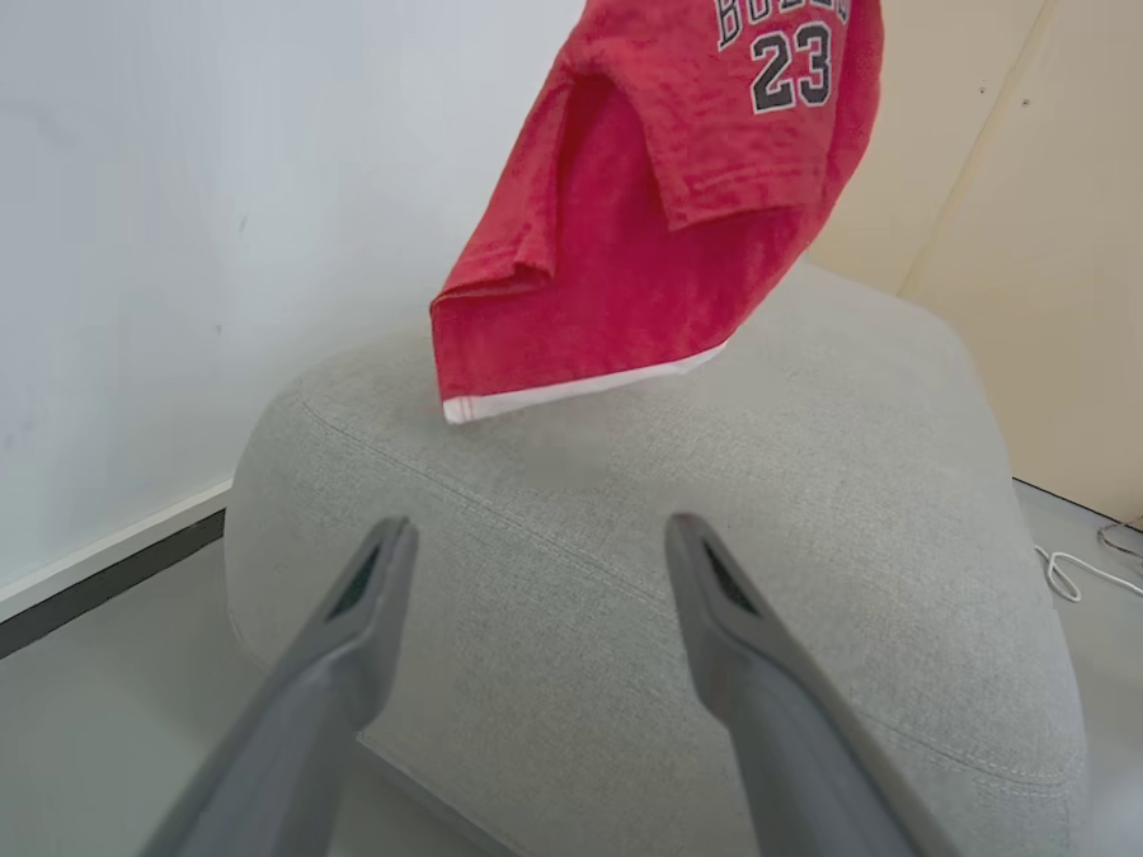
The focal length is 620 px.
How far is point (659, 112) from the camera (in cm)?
27.1
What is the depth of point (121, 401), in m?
0.543
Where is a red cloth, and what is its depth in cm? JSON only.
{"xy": [691, 144], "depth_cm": 26.9}
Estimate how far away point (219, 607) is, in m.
0.646
